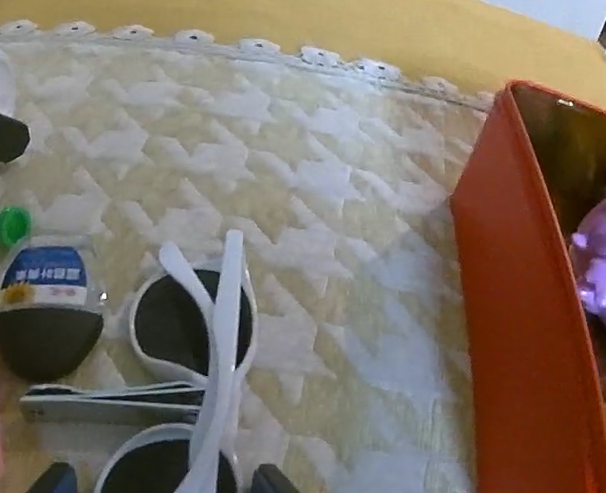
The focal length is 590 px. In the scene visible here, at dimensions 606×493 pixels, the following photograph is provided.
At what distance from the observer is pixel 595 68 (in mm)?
424

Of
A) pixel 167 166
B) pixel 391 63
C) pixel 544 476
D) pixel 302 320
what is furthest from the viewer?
pixel 391 63

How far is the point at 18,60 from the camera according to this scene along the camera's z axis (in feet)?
0.936

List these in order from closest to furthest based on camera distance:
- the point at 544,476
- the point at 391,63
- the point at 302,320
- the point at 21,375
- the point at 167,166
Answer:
the point at 544,476 < the point at 21,375 < the point at 302,320 < the point at 167,166 < the point at 391,63

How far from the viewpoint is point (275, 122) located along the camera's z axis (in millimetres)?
277

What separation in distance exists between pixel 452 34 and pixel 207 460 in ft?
1.141

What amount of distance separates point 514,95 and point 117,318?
18.0cm

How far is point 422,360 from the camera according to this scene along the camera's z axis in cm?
20.4

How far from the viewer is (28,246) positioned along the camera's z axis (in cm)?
18.4

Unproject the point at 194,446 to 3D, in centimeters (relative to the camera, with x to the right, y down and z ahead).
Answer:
(-2.7, 5.0, 14.2)

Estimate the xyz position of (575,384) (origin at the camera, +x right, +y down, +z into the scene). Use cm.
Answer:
(7.2, 3.2, 13.8)

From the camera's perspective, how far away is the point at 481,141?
236 mm

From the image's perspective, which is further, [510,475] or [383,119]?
[383,119]

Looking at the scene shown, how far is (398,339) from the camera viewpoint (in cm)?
20.7

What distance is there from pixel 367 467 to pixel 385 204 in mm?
118

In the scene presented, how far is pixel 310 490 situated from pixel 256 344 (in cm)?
5.1

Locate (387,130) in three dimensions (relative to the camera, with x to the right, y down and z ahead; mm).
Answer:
(44, -59, 292)

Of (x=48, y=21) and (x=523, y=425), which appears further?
(x=48, y=21)

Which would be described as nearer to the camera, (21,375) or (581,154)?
(21,375)

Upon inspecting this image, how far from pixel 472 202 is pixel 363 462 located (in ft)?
0.383

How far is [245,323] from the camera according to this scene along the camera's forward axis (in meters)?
0.192

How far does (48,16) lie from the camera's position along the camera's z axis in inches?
12.70

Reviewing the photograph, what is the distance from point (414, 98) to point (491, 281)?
0.146 m
